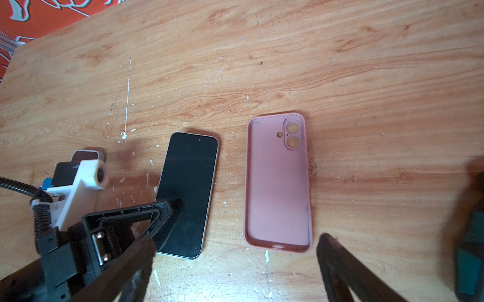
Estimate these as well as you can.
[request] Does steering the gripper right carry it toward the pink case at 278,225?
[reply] Yes.
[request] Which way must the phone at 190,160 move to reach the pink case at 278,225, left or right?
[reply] Right.
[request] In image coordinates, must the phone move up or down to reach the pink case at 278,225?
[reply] Down.
